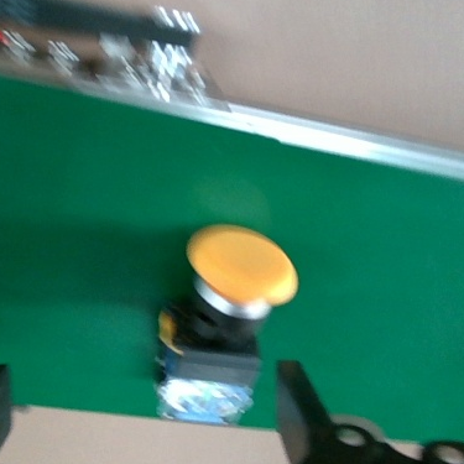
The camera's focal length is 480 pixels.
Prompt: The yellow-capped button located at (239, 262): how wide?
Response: 4.0 centimetres.

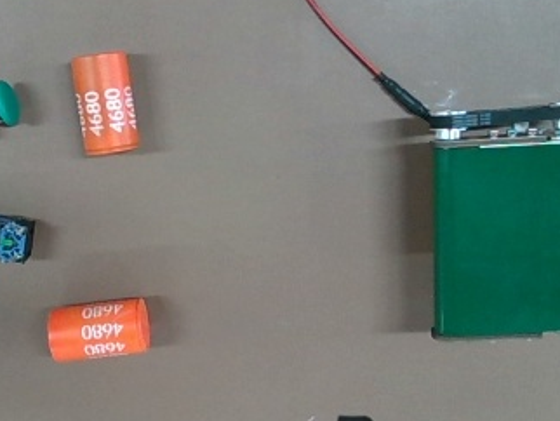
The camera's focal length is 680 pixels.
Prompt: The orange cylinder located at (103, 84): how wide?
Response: 4.4 centimetres.

